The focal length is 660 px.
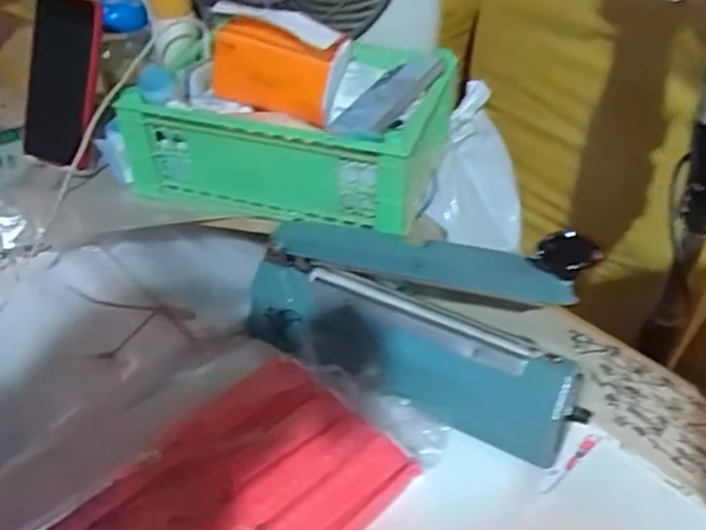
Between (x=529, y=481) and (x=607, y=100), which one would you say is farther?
(x=607, y=100)

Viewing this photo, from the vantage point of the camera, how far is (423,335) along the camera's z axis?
0.556m

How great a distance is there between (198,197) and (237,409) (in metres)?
0.243

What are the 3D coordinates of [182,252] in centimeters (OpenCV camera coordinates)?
(-19.9, -1.4, 76.7)

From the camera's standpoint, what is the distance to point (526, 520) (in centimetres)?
53.2

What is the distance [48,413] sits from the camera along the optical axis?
1.847 feet

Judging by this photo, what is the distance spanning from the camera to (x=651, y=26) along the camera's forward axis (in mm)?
758

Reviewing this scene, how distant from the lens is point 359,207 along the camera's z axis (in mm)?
621

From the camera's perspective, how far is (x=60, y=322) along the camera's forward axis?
26.85 inches

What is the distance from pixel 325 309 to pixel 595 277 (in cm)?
56.0

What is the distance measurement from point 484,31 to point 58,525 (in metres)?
0.898

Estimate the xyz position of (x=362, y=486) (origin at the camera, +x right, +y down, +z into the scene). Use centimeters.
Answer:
(0.7, 16.5, 49.1)

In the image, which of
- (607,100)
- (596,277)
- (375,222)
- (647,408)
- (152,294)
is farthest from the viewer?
(596,277)

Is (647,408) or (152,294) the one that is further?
(152,294)

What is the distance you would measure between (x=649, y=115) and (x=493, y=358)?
46.2cm

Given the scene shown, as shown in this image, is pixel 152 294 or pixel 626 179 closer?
pixel 152 294

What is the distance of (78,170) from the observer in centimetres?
69.6

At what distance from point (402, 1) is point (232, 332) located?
409 mm

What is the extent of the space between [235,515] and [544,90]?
0.853 meters

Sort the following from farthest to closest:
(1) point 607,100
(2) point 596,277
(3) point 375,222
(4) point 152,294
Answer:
(2) point 596,277 → (1) point 607,100 → (4) point 152,294 → (3) point 375,222

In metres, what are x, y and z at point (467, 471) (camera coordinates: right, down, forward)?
(0.095, 0.171, 0.546)

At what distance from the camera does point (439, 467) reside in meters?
0.543

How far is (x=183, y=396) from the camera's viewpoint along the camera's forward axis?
578 millimetres
